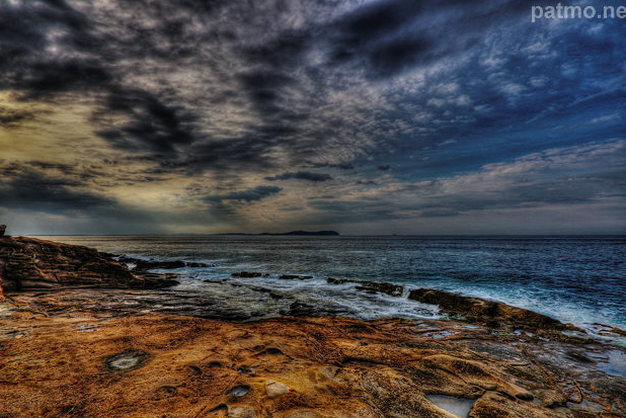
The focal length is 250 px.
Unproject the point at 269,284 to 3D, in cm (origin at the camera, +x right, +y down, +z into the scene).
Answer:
(-406, 735, 2357)

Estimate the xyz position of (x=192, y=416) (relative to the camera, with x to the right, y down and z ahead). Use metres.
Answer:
(-2.06, 3.59, 4.26)

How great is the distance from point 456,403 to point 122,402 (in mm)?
6808

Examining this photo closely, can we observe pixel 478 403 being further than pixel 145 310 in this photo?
No

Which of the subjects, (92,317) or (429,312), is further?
(429,312)

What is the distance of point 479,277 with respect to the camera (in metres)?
26.9

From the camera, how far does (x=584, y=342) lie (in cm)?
998

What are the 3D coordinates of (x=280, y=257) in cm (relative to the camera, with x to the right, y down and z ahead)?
(-678, 1041, 5162)

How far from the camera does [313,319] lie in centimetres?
1262

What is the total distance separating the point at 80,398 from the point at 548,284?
32.4 metres

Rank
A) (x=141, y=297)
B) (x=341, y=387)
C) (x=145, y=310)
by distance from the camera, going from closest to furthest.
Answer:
(x=341, y=387), (x=145, y=310), (x=141, y=297)

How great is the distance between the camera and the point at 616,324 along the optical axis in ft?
41.0

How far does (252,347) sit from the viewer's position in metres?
7.87

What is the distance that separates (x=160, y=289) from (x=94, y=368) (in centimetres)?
1539

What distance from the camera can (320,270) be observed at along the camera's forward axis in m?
33.8

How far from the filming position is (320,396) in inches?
201

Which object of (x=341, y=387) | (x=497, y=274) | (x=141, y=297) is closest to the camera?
(x=341, y=387)

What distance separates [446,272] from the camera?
1193 inches

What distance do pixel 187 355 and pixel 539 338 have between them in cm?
1384

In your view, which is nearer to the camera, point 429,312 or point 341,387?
point 341,387

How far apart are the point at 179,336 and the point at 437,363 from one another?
27.4 feet

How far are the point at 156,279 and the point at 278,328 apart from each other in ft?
54.8

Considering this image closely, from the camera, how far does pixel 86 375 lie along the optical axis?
5.58 m
